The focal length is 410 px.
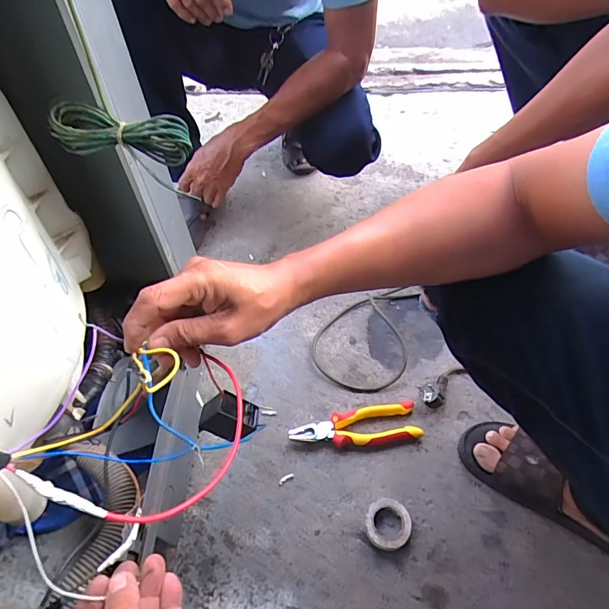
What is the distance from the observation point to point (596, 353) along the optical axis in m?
0.357

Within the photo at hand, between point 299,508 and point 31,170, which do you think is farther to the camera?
point 299,508

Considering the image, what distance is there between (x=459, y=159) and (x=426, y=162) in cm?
11.4

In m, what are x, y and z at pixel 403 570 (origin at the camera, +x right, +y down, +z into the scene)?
(0.127, 0.341, 0.523)

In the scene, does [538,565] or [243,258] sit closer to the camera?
[538,565]

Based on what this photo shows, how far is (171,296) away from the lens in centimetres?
29.6

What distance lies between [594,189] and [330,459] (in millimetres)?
486

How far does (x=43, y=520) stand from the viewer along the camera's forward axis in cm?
57.6

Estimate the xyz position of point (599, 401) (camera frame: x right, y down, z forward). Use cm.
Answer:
(25.4, 8.4, 35.1)

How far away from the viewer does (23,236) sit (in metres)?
0.358

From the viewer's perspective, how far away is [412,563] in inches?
20.73

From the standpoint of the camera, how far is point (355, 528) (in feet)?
1.827

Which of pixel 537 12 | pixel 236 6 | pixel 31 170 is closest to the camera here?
pixel 31 170

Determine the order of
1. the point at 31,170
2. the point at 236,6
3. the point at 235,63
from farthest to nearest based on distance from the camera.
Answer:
the point at 235,63
the point at 236,6
the point at 31,170

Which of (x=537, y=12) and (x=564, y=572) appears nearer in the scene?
(x=564, y=572)

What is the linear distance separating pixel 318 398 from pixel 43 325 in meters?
0.421

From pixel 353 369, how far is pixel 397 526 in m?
0.247

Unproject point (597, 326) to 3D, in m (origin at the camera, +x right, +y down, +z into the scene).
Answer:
(0.256, 0.019, 0.357)

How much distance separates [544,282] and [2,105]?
20.30 inches

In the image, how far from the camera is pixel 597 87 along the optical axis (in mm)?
467

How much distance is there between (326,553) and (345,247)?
42.4 cm

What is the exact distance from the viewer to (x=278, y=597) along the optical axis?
20.30 inches

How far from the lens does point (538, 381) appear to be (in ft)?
1.214
